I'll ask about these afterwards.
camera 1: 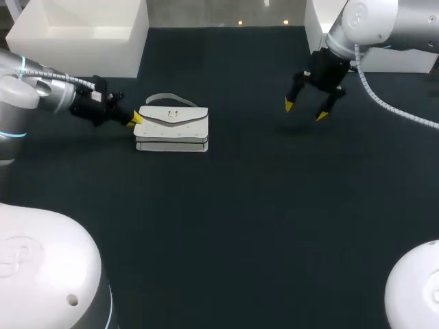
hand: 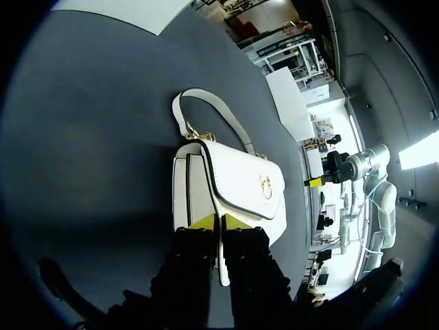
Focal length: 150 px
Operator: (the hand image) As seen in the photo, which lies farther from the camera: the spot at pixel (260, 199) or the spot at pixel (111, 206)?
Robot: spot at pixel (260, 199)
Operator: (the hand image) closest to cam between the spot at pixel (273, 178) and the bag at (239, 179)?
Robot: bag at (239, 179)
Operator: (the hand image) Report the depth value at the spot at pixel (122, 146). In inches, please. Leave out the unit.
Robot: 4.6
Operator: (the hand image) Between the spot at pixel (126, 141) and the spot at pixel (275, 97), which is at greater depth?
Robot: spot at pixel (275, 97)
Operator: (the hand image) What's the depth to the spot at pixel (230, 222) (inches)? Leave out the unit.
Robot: 3.9
